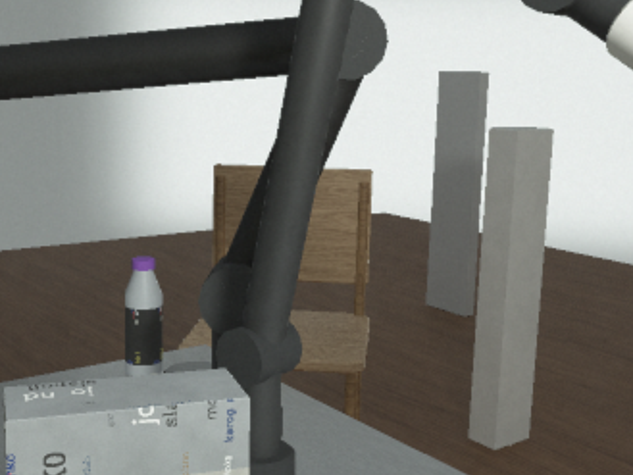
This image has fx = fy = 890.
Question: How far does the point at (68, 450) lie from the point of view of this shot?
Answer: 529 millimeters

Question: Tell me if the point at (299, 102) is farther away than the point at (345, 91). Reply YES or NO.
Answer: NO

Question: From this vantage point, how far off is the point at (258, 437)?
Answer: 872 millimeters

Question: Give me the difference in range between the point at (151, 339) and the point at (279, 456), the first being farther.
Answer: 310 millimeters

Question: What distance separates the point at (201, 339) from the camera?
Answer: 2139 millimeters

